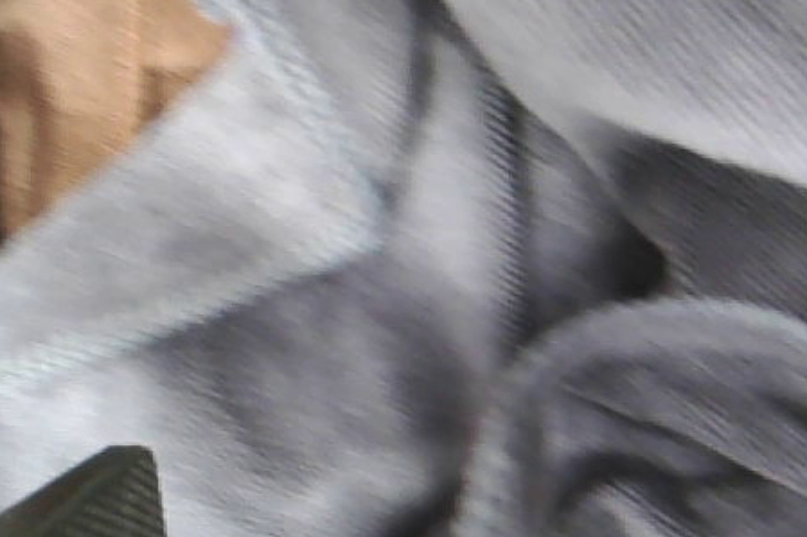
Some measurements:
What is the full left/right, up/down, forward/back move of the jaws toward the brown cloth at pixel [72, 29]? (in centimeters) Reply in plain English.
8.4 cm to the left, 5.5 cm up and 8.0 cm forward from the fingertips.
